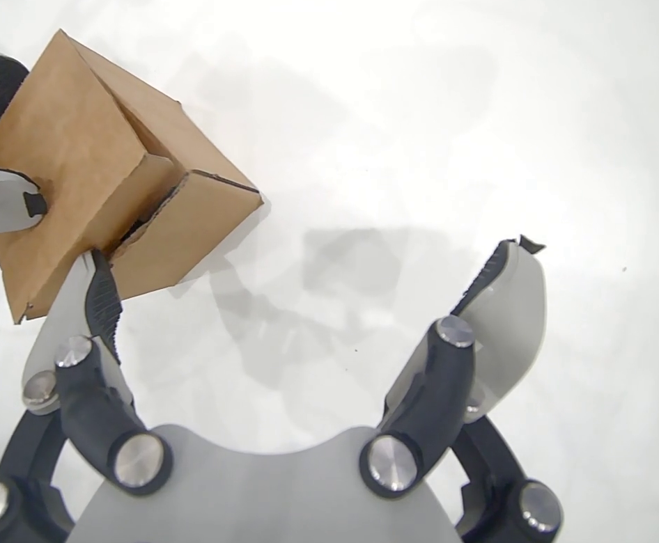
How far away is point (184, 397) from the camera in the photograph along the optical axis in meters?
0.204

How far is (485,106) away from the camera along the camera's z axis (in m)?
0.165

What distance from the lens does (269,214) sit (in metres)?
0.184

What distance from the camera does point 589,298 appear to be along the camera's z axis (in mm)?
172

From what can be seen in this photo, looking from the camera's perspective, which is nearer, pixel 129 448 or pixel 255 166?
pixel 129 448

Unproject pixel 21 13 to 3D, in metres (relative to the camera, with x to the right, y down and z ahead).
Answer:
(-0.222, -0.186, 0.184)

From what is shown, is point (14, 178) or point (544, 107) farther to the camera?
point (544, 107)

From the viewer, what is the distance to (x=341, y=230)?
0.592 feet

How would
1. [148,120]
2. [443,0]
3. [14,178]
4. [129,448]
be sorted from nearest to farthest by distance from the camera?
[129,448], [14,178], [148,120], [443,0]

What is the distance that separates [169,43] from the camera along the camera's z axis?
17.7cm

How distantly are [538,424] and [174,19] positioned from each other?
0.985 feet

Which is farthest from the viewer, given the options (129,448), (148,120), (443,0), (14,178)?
(443,0)

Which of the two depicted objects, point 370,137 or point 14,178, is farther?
point 370,137

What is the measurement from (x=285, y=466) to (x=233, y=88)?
0.186 meters

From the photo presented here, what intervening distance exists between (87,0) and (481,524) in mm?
319

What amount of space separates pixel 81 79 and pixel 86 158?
3.1 cm

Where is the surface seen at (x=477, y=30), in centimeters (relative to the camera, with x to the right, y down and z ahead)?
(7.4, -11.8, 16.0)

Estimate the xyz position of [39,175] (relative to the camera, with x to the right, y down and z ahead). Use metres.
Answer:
(-0.110, -0.036, 0.108)

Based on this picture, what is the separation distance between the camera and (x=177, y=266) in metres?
0.173

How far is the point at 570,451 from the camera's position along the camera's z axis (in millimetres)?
181

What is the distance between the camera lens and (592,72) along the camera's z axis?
15.7 cm

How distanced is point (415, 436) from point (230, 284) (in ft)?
0.481

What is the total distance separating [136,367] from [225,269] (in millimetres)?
90
